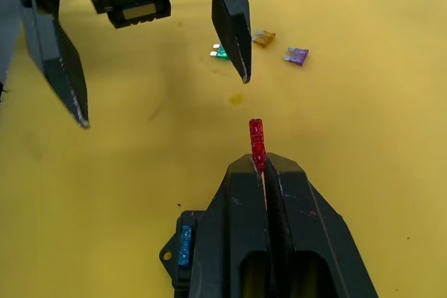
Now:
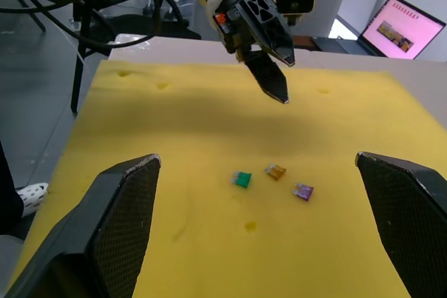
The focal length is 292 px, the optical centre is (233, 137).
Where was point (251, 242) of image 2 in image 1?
[238, 114]
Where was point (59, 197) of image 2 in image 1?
[21, 97]
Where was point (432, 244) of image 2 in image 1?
on the gripper
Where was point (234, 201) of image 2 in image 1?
[216, 75]
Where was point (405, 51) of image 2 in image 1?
out of view
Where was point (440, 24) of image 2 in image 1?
out of view
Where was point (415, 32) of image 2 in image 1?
out of view
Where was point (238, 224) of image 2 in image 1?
[222, 98]
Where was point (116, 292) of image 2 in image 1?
on the gripper
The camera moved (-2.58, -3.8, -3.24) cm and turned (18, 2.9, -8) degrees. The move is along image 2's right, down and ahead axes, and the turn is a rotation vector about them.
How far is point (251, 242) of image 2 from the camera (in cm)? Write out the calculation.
Same point in image 1: (238, 114)
Lens distortion: small
Corrected for the turn = (238, 114) rotated by (-18, -2.9, 8) degrees = (220, 207)
Disparity in y = 207 - 242 = -35 px
Pixels from centre = 207 - 137 = 70 px
Depth = (focal length * move down - pixels from centre * move ahead) / disparity = (292 * (-3.8) - 70 * (-3.24)) / (-35) = (-1109.6 - (-226.8)) / (-35) = -882.8 / (-35) = 25.2 cm
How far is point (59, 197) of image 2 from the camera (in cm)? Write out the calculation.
Same point in image 1: (21, 97)
Lens distortion: small
Corrected for the turn = (21, 97) rotated by (-18, -2.9, 8) degrees = (1, 158)
Disparity in x = 1 - 59 = -58 px
Pixels from centre = 1 - 233 = -232 px
Depth = (focal length * move right - pixels from centre * move ahead) / disparity = (292 * (-2.58) - (-232) * (-3.24)) / (-58) = (-753.36 - 751.68) / (-58) = -1505.04 / (-58) = 25.9 cm
